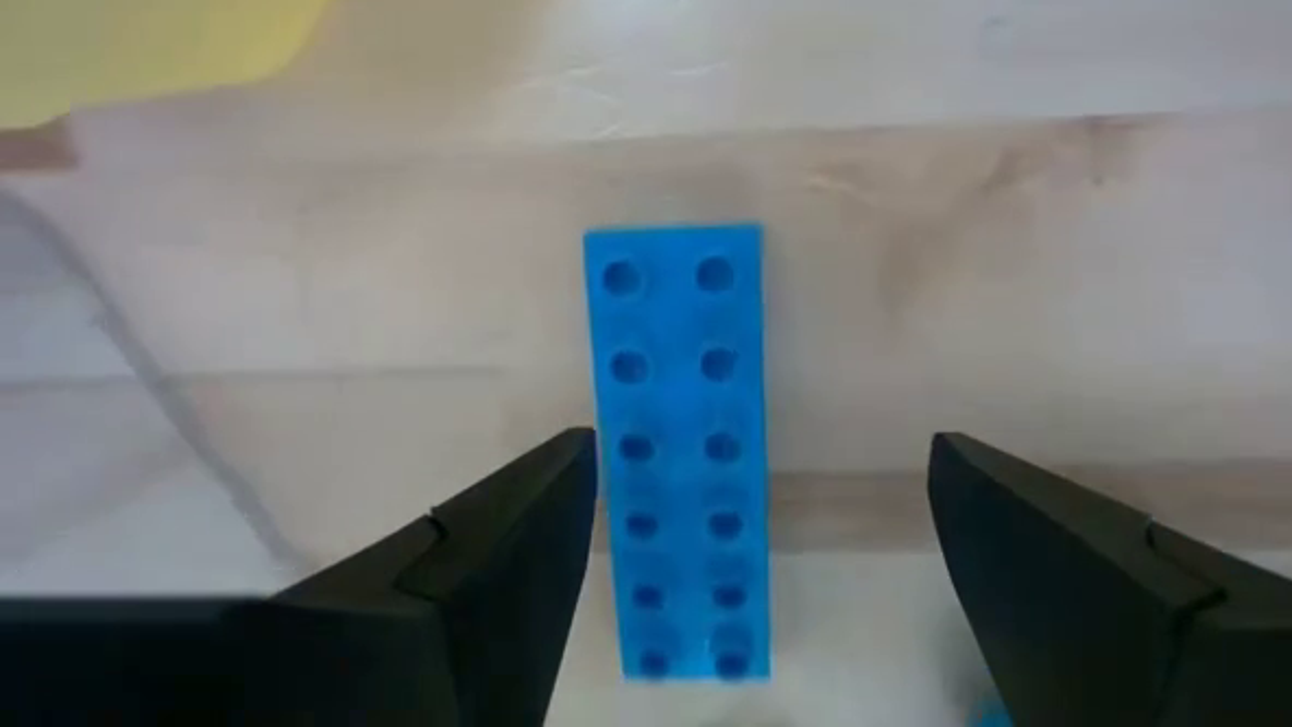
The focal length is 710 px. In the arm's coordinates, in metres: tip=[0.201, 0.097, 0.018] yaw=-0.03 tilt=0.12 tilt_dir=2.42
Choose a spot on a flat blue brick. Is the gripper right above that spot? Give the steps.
Flat blue brick: pixel (675, 455)
Going straight down, the gripper lands at: (769, 405)
Offset right in the image ≈ -0.018 m
Offset up in the image ≈ -0.011 m
Image right, in the arm's axes = (cos(yaw), sin(yaw)) = (cos(-0.03), sin(-0.03)) = (1.000, -0.030)
Image up, in the arm's axes = (-sin(yaw), cos(yaw)) = (0.030, 1.000)
Move = offset right * image right + offset up * image up = -0.018 * (1.000, -0.030) + (-0.011) * (0.030, 1.000) = (-0.018, -0.010) m
New position = tip + move = (0.201, 0.097) + (-0.018, -0.010) = (0.183, 0.087) m
Distance to move = sqrt((-0.018)^2 + (-0.010)^2) = 0.021 m
Lined up (within 0.02 m)? 0.021 >= 0.02, so no
